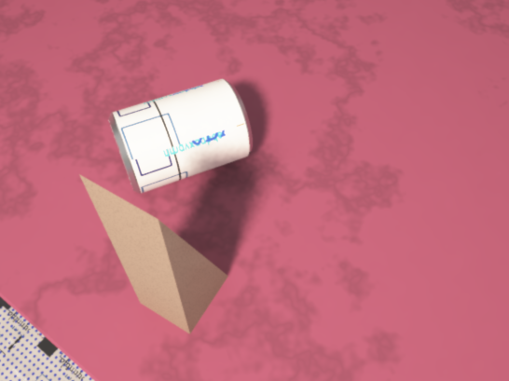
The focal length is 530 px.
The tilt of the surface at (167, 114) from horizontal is 3 deg.
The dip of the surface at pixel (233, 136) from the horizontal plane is 60 deg.
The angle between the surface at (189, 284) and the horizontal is 90 deg.
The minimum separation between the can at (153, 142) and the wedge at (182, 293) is 5.4 cm.
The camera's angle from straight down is 31 deg.
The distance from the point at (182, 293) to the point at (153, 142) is 13.9 cm.
